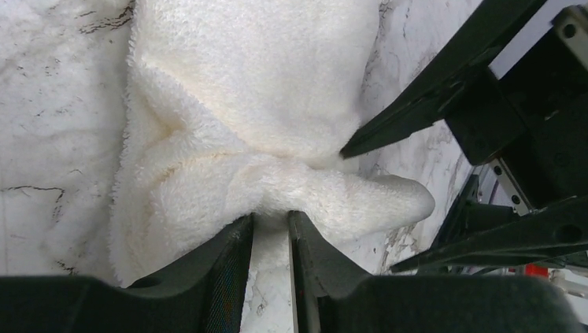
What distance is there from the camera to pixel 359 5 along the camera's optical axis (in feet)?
0.663

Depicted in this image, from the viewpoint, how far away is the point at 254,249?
155 mm

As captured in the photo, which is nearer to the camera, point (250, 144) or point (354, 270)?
point (354, 270)

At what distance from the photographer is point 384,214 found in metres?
0.174

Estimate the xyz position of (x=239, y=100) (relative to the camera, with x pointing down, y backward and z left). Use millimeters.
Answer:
(-28, -144, 23)

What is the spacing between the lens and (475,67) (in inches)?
7.02

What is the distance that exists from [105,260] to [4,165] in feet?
0.142

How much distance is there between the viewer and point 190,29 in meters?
0.126

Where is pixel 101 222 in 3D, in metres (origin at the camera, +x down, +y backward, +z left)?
(0.019, -0.114, 0.066)

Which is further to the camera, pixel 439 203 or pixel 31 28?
pixel 439 203

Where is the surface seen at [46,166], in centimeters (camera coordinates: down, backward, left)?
(0.0, -10.1, 7.5)

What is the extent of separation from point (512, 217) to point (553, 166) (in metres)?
0.348

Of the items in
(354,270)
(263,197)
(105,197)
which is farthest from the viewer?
(263,197)

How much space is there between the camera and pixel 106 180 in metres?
0.115

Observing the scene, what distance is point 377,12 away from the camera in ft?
0.732

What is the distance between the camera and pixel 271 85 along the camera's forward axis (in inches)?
6.31

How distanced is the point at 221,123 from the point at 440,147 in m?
0.358

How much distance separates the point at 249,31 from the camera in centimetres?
14.7

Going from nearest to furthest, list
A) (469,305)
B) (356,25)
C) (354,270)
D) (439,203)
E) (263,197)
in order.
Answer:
(469,305)
(354,270)
(263,197)
(356,25)
(439,203)

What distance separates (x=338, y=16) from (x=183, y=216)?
5.48 inches

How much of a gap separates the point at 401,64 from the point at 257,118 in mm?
207

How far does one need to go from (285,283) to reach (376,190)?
2.98 inches

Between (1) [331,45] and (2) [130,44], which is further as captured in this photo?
(1) [331,45]
